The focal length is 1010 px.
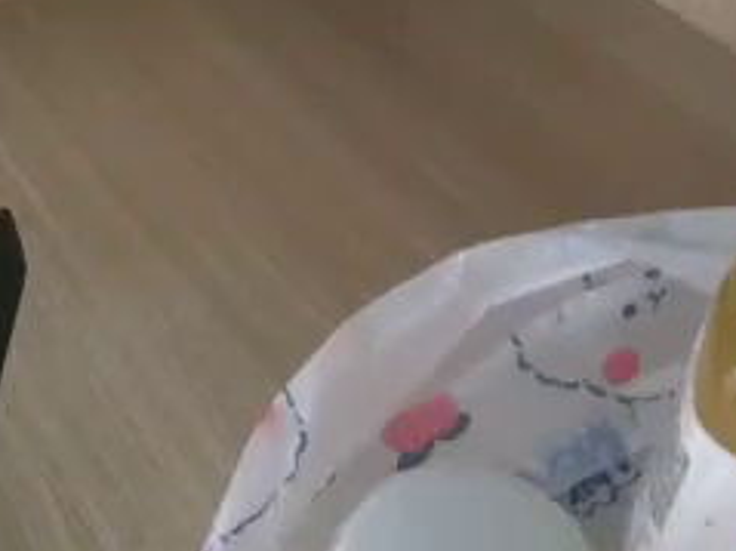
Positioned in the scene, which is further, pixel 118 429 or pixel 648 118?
pixel 648 118

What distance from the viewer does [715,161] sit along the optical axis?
0.49 m

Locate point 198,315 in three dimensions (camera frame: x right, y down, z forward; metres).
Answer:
(-0.072, 0.016, 0.426)

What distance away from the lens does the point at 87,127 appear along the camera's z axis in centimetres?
50.7

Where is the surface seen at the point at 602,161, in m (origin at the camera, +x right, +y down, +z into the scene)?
(0.113, -0.056, 0.489)

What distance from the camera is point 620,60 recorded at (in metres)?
0.54

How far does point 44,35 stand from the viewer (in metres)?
0.56

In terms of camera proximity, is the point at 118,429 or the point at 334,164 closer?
the point at 118,429

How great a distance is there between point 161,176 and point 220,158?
0.099ft

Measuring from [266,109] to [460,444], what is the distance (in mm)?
250

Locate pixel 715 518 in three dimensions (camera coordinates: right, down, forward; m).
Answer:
(0.085, 0.059, 0.247)

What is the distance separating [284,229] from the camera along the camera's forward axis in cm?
46.0

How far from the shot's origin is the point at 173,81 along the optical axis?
533 millimetres

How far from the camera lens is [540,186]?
478 millimetres

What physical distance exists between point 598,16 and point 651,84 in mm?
60

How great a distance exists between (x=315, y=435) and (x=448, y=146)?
0.23 meters

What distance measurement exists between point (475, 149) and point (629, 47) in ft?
0.39

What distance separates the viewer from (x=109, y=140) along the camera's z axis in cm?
50.0

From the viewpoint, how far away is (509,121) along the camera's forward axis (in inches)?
20.10

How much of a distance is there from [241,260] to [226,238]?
0.02m

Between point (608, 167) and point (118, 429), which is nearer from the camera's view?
point (118, 429)
